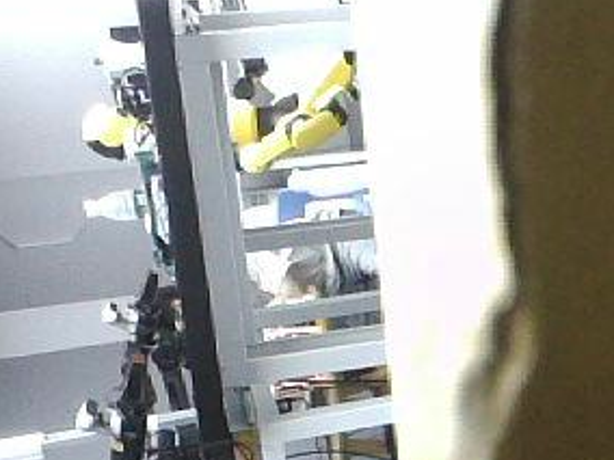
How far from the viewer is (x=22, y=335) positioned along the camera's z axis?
5590 mm

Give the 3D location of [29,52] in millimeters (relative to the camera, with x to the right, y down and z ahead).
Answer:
(-1297, -836, 5322)

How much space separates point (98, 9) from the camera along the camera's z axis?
531.8cm

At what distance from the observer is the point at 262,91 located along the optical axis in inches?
138.69

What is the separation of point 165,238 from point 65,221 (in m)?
3.718

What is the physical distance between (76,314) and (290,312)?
328.2 cm

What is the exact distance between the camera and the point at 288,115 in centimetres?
348.0

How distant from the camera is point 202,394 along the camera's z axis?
187.7cm

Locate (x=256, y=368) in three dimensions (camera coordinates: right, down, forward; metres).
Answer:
(-0.090, 0.250, 1.942)

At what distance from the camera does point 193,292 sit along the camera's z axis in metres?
1.831

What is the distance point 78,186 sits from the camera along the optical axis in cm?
549.0

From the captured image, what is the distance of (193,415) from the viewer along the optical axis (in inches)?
79.84

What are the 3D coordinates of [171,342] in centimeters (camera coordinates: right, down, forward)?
(-28.7, 24.3, 234.5)

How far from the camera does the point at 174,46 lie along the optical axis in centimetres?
173.7

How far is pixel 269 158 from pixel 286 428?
160.6cm
